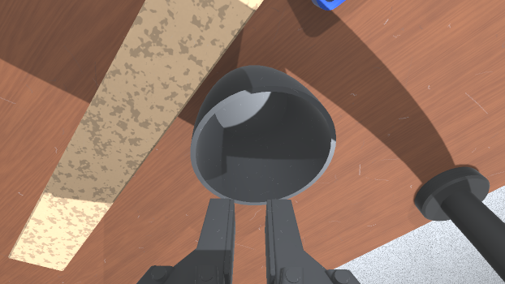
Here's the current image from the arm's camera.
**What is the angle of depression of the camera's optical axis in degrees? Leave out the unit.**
55

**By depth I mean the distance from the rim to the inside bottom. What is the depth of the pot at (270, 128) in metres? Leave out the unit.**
0.082

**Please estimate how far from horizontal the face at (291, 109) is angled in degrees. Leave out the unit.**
72

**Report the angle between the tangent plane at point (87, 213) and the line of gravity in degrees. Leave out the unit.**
90

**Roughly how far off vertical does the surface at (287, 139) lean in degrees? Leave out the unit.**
14

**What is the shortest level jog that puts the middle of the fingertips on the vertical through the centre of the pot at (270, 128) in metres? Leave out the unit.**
0.037

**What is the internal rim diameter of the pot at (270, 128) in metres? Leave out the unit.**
0.102

